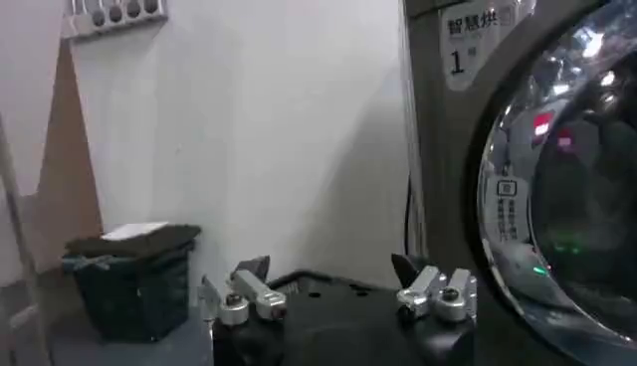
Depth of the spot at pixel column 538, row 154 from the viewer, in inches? 18 in
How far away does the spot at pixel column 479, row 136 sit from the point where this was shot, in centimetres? 50 cm
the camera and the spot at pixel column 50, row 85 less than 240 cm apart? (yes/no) yes
